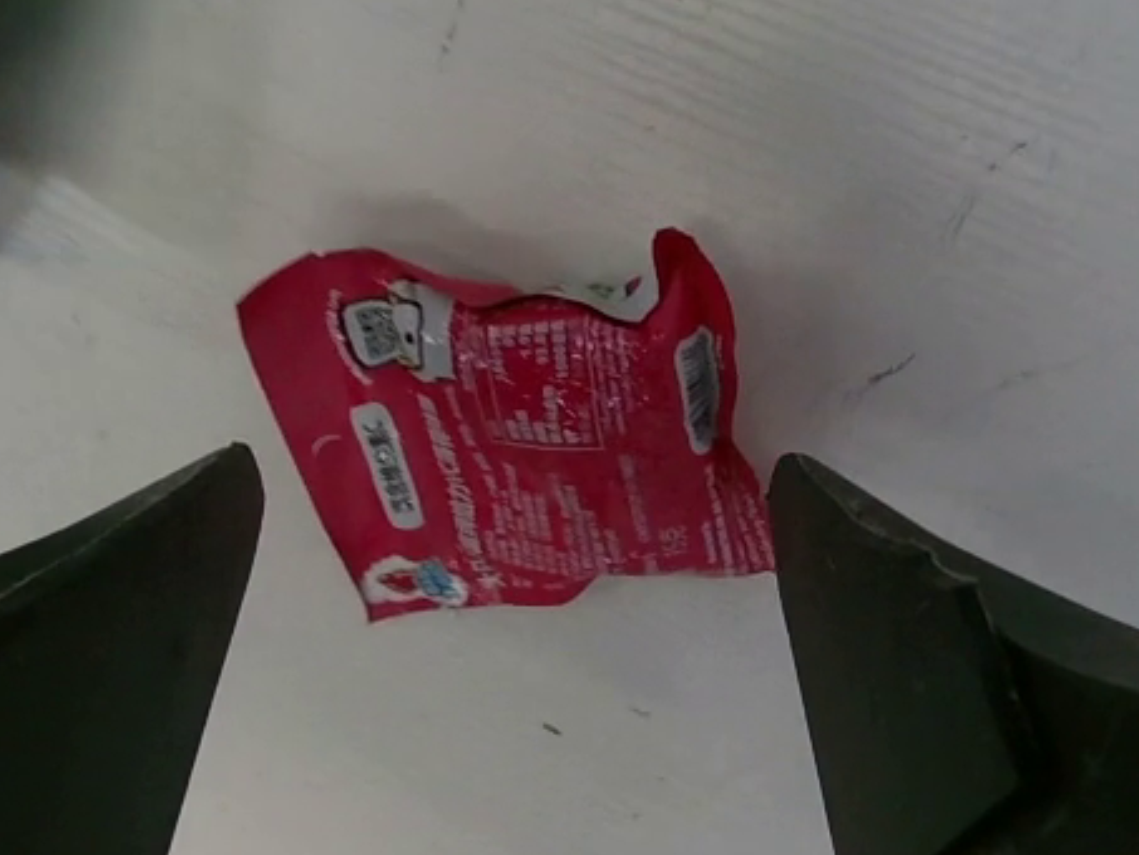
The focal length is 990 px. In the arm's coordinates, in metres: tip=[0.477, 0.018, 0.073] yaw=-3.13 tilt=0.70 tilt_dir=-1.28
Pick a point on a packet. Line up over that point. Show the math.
Packet: at (506, 448)
Going straight down, the gripper lands at: (560, 416)
Offset right in the image: about -0.012 m
Offset up in the image: about -0.010 m
Image right, in the arm's axes = (cos(yaw), sin(yaw)) = (cos(-3.13), sin(-3.13)) = (-1.000, -0.012)
Image up, in the arm's axes = (-sin(yaw), cos(yaw)) = (0.012, -1.000)
Move = offset right * image right + offset up * image up = -0.012 * (-1.000, -0.012) + (-0.010) * (0.012, -1.000) = (0.012, 0.010) m
New position = tip + move = (0.477, 0.018) + (0.012, 0.010) = (0.489, 0.028) m
Distance to move = sqrt(0.012^2 + 0.010^2) = 0.016 m
Already lined up (within 0.02 m)? 0.016 < 0.02, so yes
